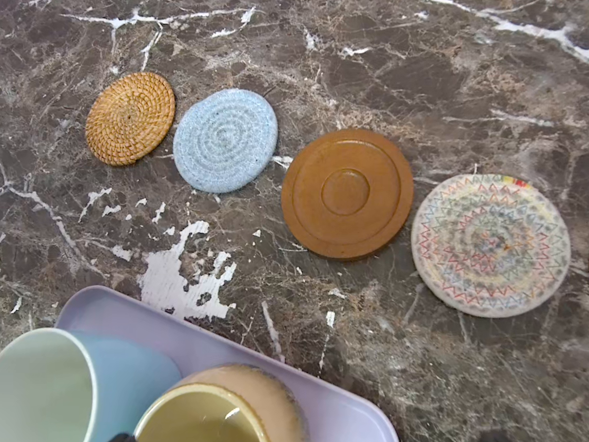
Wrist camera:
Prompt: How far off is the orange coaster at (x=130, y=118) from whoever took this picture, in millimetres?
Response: 386 millimetres

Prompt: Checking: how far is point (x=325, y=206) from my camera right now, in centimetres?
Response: 29.1 centimetres

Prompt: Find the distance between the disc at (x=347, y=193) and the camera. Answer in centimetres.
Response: 29.1 centimetres

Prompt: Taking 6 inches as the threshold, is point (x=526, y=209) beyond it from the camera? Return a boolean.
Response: true

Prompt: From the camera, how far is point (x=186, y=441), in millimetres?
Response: 203 millimetres

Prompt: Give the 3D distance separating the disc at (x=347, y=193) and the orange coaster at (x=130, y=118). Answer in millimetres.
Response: 251 millimetres

